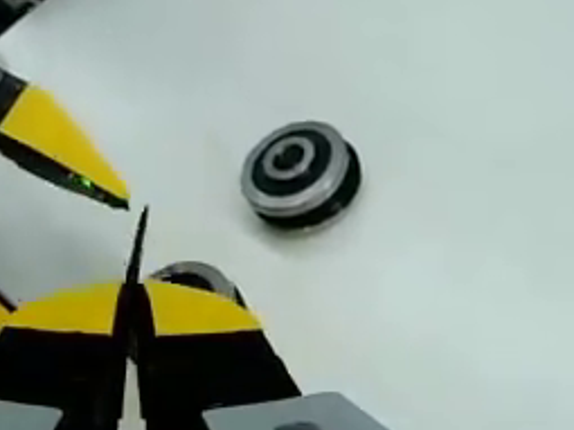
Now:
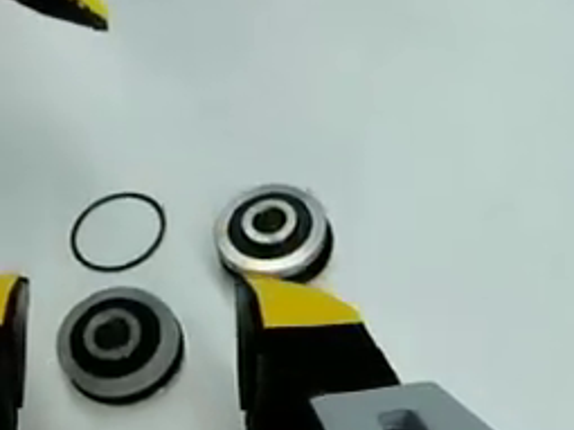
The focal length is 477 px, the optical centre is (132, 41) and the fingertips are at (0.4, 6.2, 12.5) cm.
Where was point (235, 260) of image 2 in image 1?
[265, 203]
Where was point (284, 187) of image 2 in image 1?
[297, 125]
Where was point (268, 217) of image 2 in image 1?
[288, 155]
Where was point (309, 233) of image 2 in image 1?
[329, 157]
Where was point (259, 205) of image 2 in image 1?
[277, 147]
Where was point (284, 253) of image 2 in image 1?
[309, 183]
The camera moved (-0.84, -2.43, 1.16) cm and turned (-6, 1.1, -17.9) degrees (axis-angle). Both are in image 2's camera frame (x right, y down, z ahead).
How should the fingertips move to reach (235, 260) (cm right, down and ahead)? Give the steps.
Match in image 1: (265, 203)
Lens distortion: too large to triangulate
Depth ≈ 15.0 cm
Right of the camera ≈ 3.5 cm
Down from the camera ≈ 7.5 cm
Offset = (right, down, depth) - fingertips = (3.5, 7.5, 15.0) - (0.4, 6.2, 12.5) = (3.1, 1.3, 2.5) cm
Between the fingers? no
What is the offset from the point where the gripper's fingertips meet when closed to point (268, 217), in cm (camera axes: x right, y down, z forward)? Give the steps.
Match in image 1: (288, 155)
Lens distortion: too large to triangulate
Depth ≈ 16.0 cm
Right of the camera ≈ 5.0 cm
Down from the camera ≈ 6.4 cm
Offset = (right, down, depth) - fingertips = (5.0, 6.4, 16.0) - (0.4, 6.2, 12.5) = (4.6, 0.2, 3.5) cm
Between the fingers? no
